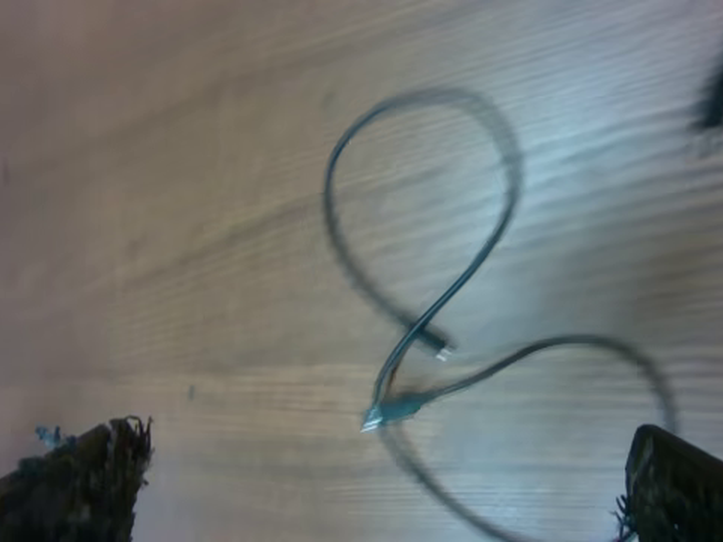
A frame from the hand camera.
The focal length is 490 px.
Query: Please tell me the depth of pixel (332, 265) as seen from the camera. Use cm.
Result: 34 cm
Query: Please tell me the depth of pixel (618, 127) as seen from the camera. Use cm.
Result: 25 cm
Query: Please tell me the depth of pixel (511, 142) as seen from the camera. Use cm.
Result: 28 cm
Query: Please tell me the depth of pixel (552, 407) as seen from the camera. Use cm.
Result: 29 cm
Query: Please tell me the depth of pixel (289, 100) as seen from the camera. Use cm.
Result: 34 cm
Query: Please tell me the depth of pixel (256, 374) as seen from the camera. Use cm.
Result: 39 cm
